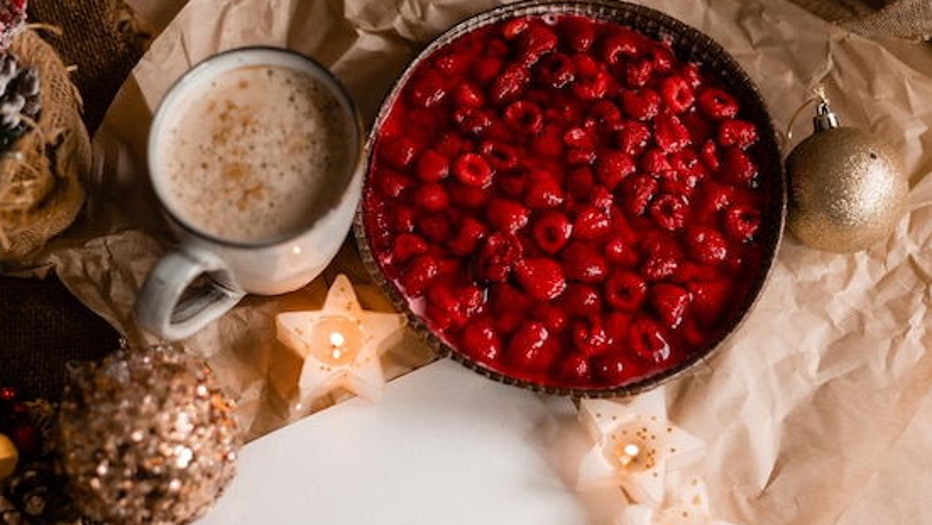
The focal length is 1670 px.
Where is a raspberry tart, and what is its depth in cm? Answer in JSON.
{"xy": [574, 195], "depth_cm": 91.9}
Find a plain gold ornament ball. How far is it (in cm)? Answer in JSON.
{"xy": [843, 187], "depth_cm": 91.5}
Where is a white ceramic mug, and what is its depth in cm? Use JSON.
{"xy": [247, 185], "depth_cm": 84.0}
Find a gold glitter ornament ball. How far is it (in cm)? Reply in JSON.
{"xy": [146, 441], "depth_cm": 83.5}
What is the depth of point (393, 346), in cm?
94.9
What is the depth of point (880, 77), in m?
0.980
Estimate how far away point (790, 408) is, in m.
0.951
